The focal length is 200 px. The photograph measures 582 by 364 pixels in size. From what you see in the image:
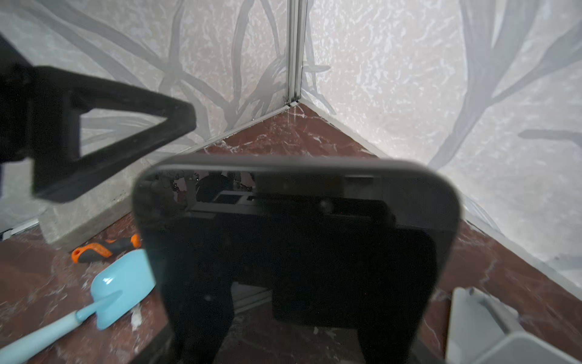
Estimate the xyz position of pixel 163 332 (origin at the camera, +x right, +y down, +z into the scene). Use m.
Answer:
(-0.039, 0.045, 0.066)

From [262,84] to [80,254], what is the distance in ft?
1.556

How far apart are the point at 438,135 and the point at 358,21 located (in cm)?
24.5

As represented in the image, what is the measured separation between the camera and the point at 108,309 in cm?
25.5

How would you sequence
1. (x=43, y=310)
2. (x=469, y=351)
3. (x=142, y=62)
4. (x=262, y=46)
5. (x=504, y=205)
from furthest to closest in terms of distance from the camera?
(x=262, y=46) > (x=142, y=62) > (x=504, y=205) > (x=43, y=310) > (x=469, y=351)

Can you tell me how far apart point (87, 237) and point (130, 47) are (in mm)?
295

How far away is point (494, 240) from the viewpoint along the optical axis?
12.60 inches

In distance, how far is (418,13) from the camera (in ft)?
1.014

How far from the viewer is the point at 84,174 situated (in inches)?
3.89

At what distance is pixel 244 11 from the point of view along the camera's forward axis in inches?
16.28

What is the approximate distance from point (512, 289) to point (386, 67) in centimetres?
37.1

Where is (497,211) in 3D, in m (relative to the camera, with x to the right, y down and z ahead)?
(0.353, 0.043, 0.337)

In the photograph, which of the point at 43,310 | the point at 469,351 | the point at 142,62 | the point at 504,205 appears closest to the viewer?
the point at 469,351

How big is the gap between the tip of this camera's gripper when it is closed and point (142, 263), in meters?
0.268

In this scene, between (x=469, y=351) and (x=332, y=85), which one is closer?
(x=469, y=351)

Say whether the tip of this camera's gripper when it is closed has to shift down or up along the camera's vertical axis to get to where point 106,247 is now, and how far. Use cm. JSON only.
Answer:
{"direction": "down", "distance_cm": 3.4}

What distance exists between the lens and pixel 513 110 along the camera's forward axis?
0.275 meters

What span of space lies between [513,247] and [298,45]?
21.95 inches

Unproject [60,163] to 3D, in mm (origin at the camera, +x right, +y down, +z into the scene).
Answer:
(-105, -9, 97)

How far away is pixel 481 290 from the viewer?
27.8 cm

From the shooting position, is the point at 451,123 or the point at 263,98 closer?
the point at 451,123

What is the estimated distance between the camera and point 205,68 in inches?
17.04

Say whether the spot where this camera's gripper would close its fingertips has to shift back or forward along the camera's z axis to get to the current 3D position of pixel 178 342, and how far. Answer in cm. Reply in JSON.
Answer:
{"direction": "back", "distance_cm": 3.0}

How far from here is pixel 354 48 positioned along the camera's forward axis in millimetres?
412

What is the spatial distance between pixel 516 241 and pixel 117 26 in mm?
713

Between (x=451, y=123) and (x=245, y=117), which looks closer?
(x=451, y=123)

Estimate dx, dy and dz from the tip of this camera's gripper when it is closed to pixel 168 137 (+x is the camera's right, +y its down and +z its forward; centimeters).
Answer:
(-6.3, -7.4, 1.9)
